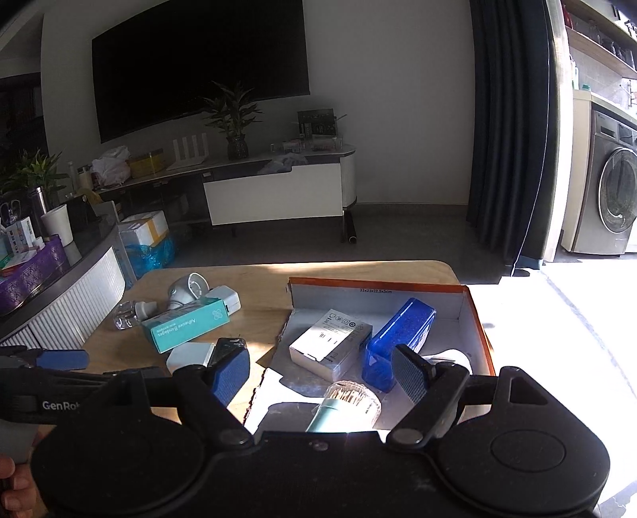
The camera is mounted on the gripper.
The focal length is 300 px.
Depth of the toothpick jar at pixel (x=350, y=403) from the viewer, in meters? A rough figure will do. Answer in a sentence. Seen from the camera, the toothpick jar at pixel (x=350, y=403) lies at a depth of 0.21 m.
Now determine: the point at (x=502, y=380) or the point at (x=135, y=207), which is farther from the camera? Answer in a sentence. Of the point at (x=502, y=380) and the point at (x=135, y=207), the one farther from the camera is the point at (x=135, y=207).
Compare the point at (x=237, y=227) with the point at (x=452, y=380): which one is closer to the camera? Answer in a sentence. The point at (x=237, y=227) and the point at (x=452, y=380) differ in depth, and the closer of them is the point at (x=452, y=380).
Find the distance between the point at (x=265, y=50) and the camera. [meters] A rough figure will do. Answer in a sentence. The point at (x=265, y=50) has a depth from the camera of 1.12 m.
